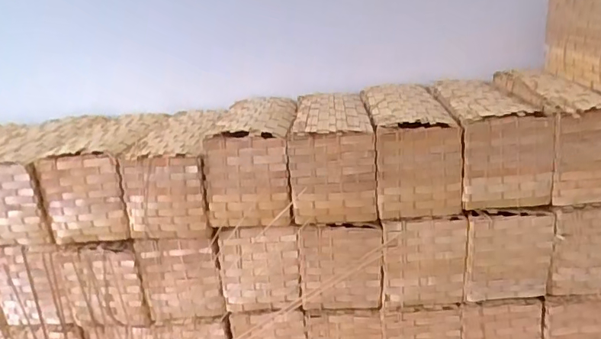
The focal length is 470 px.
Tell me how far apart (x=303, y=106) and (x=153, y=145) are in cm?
38.7

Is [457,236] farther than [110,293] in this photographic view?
No

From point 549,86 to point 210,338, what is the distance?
0.972 meters

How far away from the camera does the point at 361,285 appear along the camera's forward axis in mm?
1080

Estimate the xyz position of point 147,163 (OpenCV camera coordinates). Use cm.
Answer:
(-33.9, -1.3, 103.9)

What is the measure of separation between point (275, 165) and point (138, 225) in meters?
0.356

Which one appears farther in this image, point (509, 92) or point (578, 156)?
point (509, 92)

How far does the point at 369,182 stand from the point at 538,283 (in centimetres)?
44.0

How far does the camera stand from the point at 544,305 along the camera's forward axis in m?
1.044

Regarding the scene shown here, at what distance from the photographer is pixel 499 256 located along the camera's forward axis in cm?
101.2

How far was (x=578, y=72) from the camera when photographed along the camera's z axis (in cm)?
99.1

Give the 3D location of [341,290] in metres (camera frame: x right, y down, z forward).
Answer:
(0.095, 0.281, 1.089)

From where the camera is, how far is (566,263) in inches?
39.84

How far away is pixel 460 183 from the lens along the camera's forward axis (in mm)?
973

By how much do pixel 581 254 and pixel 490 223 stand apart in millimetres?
210

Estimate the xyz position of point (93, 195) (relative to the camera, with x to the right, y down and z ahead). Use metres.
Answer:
(-0.474, 0.058, 1.072)

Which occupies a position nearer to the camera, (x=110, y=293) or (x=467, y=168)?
(x=467, y=168)

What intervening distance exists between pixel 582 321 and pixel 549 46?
0.630 metres

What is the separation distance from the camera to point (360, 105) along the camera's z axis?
1147mm

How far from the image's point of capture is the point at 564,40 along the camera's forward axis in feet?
3.351

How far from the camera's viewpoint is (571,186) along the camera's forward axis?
3.112 ft
